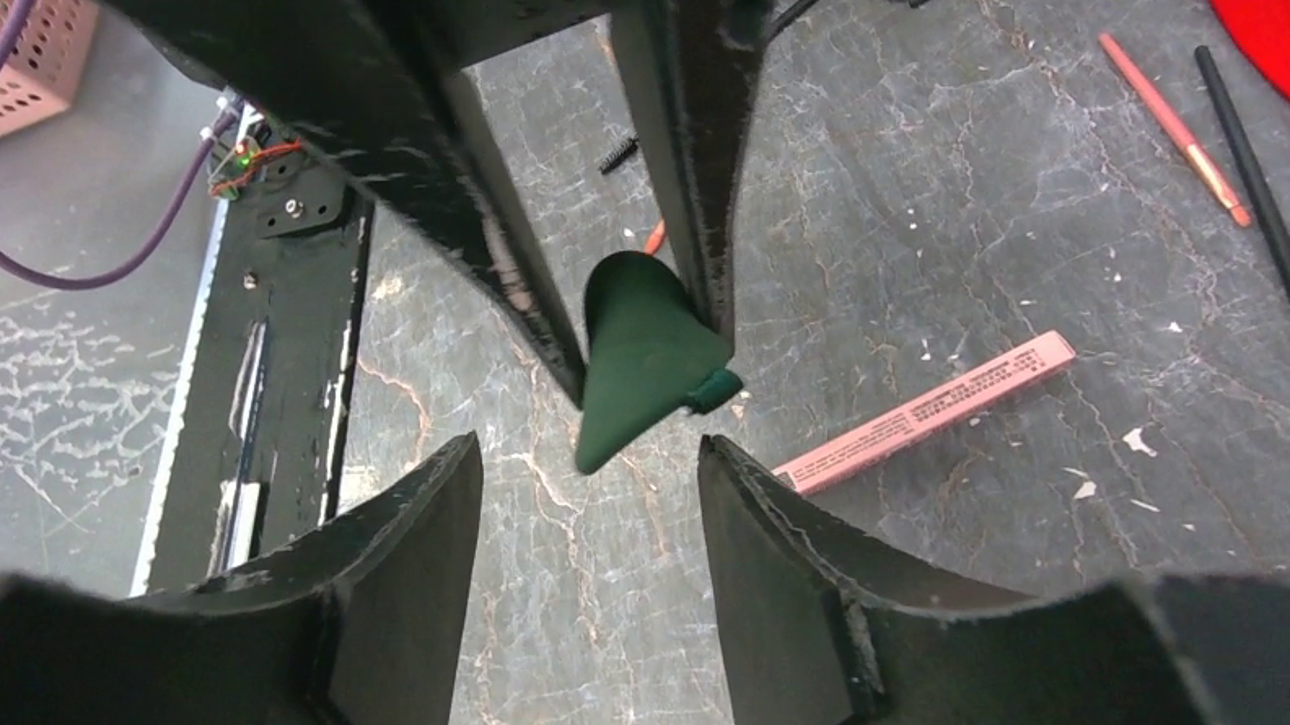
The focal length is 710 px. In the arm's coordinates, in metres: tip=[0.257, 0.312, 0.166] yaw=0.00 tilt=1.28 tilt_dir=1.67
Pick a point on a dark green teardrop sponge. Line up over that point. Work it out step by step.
Dark green teardrop sponge: at (642, 359)
Spot straight below the gripper: (717, 545)
Gap right in the image: about 0.018 m (measured in the arm's xy plane; from this camera angle, the point appears left of the landing spot)
Gap up in the image: about 0.010 m
Image right, in the arm's axes = (cos(yaw), sin(yaw)) = (cos(0.00), sin(0.00)) = (1.000, 0.000)
Image up, in the arm's axes = (-sin(yaw), cos(yaw)) = (0.000, 1.000)
Move = gap right * image right + gap up * image up = 0.018 * (1.000, 0.000) + 0.010 * (0.000, 1.000) = (0.018, 0.010) m
Goal = tip + move = (0.257, 0.312) + (0.018, 0.010) = (0.275, 0.322) m
Distance to move = sqrt(0.018^2 + 0.010^2) = 0.021 m
Lined up before the move (within 0.02 m)? 0.021 >= 0.02, so no
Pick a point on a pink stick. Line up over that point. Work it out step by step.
Pink stick: at (927, 413)
Spot straight below the gripper: (717, 545)
Gap right in the image: about 0.085 m
Gap up in the image: about 0.040 m
Image right, in the arm's axes = (cos(yaw), sin(yaw)) = (cos(0.00), sin(0.00)) = (1.000, 0.000)
Image up, in the arm's axes = (-sin(yaw), cos(yaw)) = (0.000, 1.000)
Move = gap right * image right + gap up * image up = 0.085 * (1.000, 0.000) + 0.040 * (0.000, 1.000) = (0.085, 0.040) m
Goal = tip + move = (0.257, 0.312) + (0.085, 0.040) = (0.342, 0.352) m
Distance to move = sqrt(0.085^2 + 0.040^2) = 0.094 m
Lined up before the move (within 0.02 m)? 0.094 >= 0.02, so no
